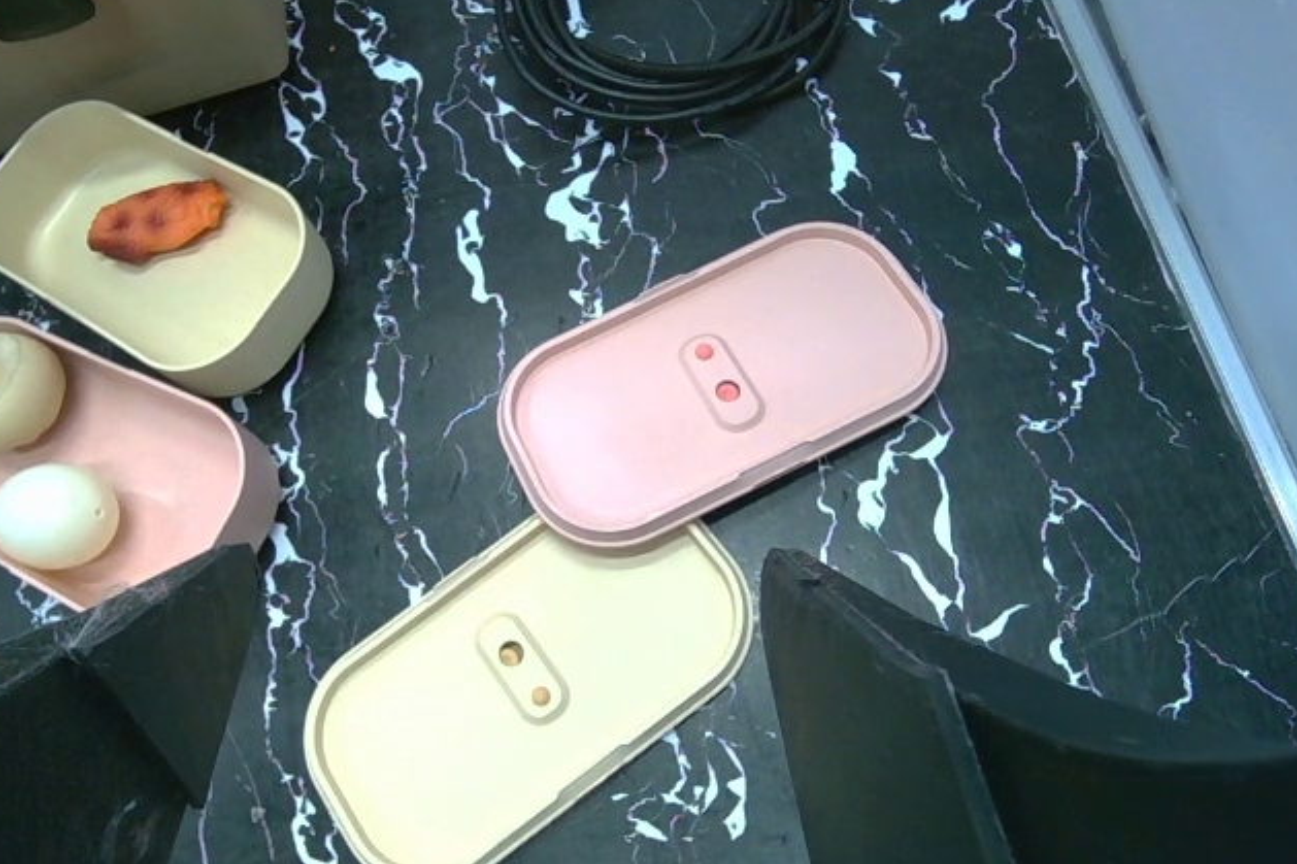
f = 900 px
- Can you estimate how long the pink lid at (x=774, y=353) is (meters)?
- About 0.185m
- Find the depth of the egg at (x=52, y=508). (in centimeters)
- About 38.1cm
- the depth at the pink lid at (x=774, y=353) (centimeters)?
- About 38.0cm
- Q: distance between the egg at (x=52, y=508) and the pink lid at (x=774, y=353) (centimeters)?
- About 31.6cm
